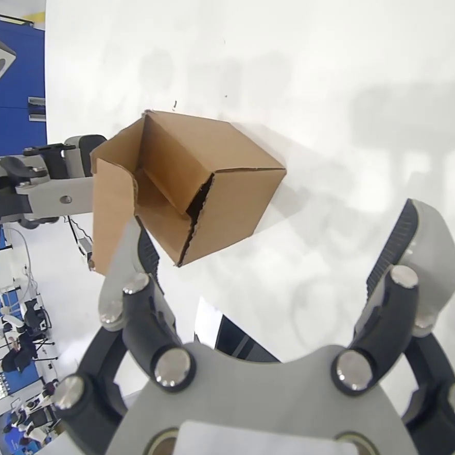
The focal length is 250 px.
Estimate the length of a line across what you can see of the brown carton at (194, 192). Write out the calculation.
Real size: about 13.0 cm
Edge pixels: (94, 193), (274, 192)
Size in the image = sqrt((274 - 94)^2 + (193 - 192)^2) = 180 px
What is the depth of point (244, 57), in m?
0.211
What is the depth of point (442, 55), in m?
0.136
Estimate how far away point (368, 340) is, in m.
0.063
